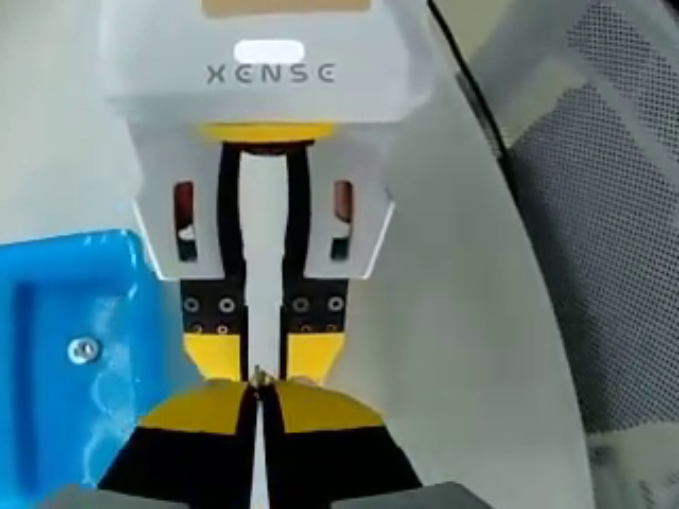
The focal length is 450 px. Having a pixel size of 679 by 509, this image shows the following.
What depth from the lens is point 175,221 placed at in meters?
0.137

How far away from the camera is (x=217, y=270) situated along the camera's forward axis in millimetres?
146

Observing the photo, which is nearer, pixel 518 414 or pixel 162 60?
pixel 162 60

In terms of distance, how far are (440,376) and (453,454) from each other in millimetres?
50

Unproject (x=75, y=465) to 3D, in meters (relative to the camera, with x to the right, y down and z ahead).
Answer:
(-0.150, 0.137, 0.217)

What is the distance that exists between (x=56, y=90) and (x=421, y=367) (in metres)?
0.366

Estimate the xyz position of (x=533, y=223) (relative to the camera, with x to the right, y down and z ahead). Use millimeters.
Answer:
(161, -20, 346)

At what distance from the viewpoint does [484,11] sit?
1469 mm

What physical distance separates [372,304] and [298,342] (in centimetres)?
11.9

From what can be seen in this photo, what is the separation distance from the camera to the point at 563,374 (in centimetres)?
26.7

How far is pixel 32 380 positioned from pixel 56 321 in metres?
0.044

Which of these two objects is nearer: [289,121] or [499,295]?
[289,121]

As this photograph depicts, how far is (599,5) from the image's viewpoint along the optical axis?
0.238 m

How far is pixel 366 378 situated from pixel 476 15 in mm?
1609

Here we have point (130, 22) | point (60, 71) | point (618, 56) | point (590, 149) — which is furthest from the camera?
point (60, 71)

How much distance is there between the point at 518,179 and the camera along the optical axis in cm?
36.5

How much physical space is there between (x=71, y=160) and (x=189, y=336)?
22.7cm

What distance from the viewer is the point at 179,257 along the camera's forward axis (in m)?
0.142

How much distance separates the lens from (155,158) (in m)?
0.127

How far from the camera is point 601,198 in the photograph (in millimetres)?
287

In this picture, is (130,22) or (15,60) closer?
(130,22)

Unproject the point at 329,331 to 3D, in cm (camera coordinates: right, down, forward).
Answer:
(-0.3, 2.8, 16.1)

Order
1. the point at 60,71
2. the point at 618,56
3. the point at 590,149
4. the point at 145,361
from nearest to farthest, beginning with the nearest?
the point at 145,361
the point at 618,56
the point at 590,149
the point at 60,71
